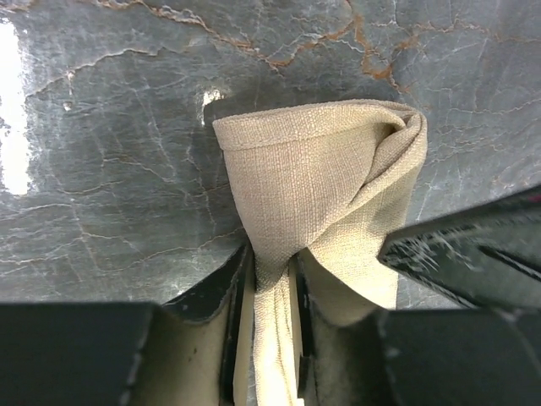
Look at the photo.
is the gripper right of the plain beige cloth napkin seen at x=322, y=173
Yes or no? No.
